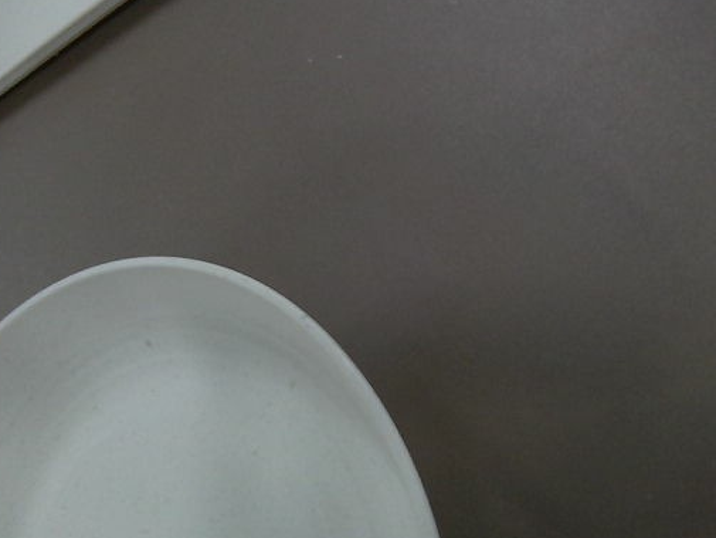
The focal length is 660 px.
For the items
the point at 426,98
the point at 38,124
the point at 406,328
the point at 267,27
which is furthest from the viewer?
the point at 38,124

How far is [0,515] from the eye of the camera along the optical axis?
0.220 m

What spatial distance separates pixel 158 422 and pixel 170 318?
1.37 inches

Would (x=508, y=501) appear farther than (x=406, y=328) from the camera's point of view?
No

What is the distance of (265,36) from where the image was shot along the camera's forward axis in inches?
11.99

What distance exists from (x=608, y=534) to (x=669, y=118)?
136 mm

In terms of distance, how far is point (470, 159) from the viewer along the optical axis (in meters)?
0.245

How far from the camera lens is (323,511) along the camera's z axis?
0.188 metres

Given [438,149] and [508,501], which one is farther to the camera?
[438,149]

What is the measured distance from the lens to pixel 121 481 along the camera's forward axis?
216 millimetres

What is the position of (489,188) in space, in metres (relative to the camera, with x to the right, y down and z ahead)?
(0.048, -0.030, 0.238)

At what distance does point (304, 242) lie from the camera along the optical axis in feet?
0.873

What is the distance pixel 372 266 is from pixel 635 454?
11.2 cm

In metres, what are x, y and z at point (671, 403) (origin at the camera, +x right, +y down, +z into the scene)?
(0.095, 0.041, 0.195)

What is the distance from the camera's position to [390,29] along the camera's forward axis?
0.276m

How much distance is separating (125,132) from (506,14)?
0.189 meters

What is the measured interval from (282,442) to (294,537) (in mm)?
27

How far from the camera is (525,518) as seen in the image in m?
0.204

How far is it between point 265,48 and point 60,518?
0.208 m

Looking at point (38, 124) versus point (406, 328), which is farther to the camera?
point (38, 124)

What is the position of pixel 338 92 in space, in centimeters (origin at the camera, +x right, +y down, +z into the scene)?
(-0.8, -7.4, 27.9)

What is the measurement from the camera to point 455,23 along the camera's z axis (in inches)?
10.36

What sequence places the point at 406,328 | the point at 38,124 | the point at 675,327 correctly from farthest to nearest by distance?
the point at 38,124 > the point at 406,328 > the point at 675,327
